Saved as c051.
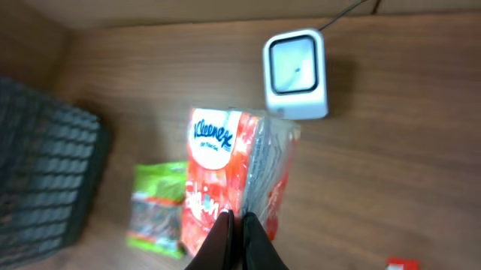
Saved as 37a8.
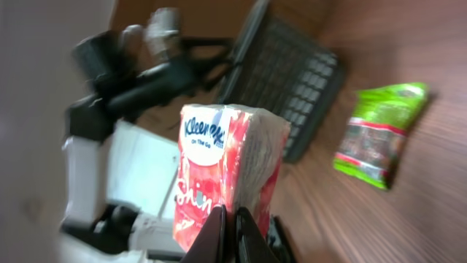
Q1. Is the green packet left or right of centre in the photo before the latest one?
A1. left

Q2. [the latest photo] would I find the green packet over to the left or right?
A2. right

